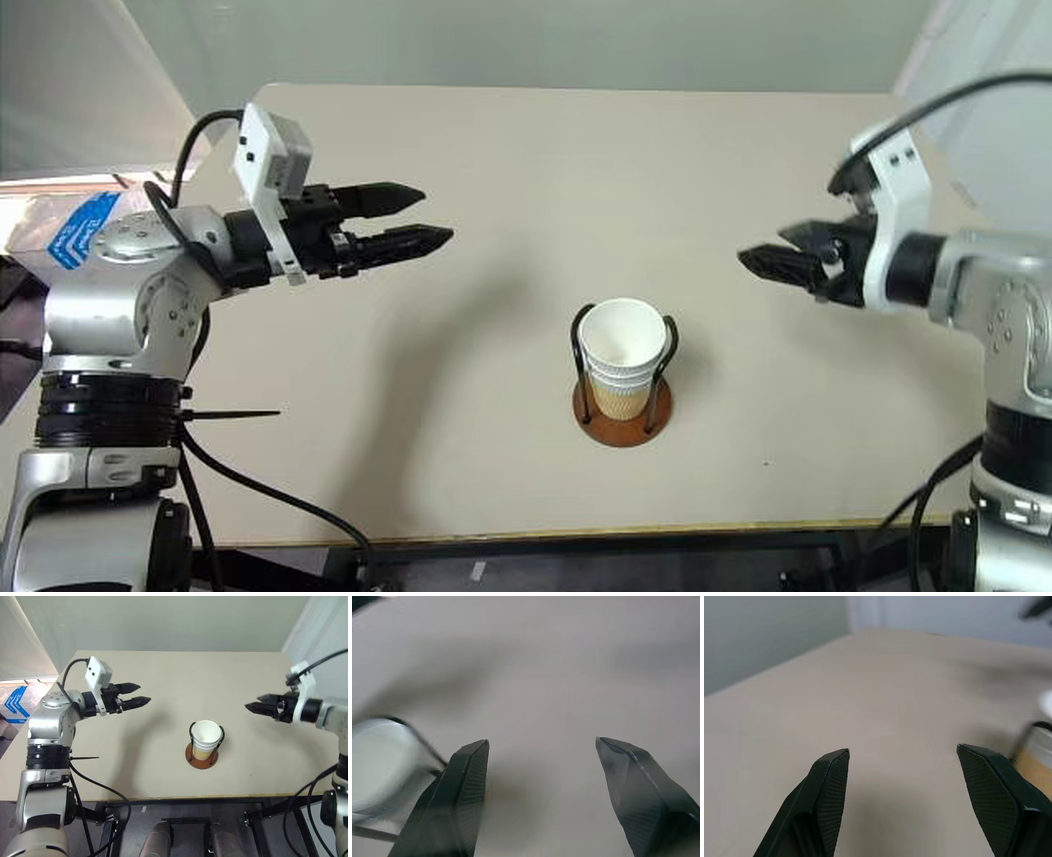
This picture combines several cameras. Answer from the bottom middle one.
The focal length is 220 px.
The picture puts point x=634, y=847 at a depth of 0.072 meters.
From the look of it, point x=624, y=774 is 0.076 meters from the camera.
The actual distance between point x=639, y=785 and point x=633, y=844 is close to 0.022 meters.
